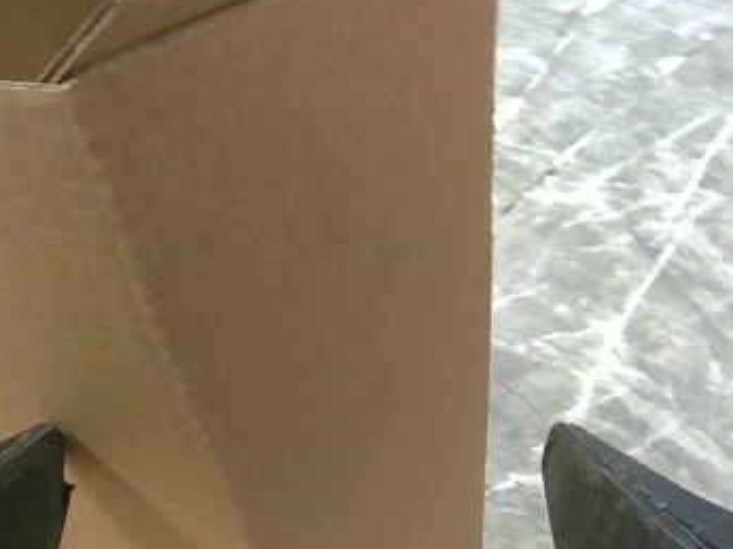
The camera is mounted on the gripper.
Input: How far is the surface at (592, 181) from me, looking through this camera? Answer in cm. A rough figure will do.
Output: 42
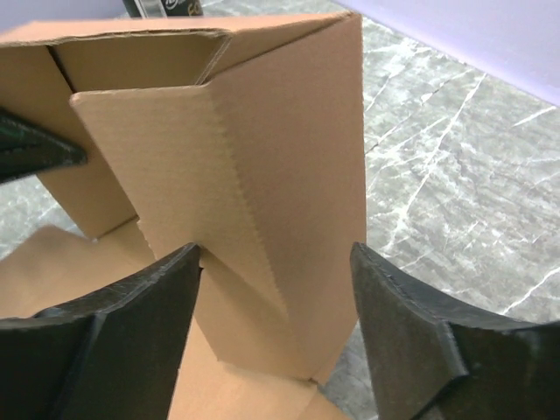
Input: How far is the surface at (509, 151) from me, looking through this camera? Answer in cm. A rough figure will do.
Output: 39
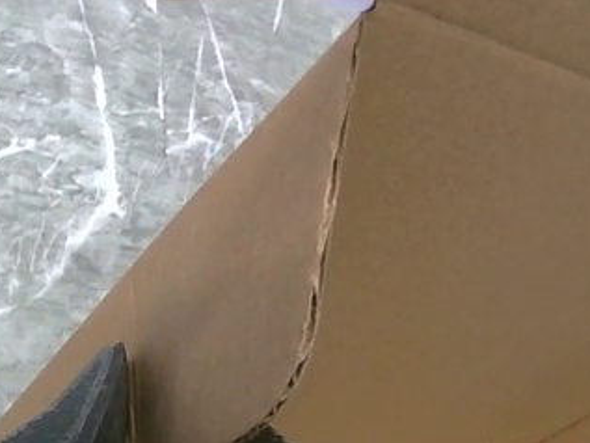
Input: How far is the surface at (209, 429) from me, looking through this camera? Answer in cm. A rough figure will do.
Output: 10
